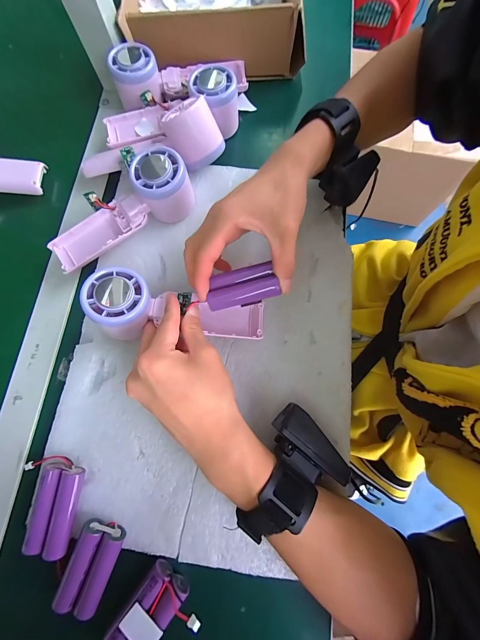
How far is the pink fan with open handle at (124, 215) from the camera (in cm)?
28.6
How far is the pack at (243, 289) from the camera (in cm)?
24.3
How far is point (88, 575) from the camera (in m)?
0.21
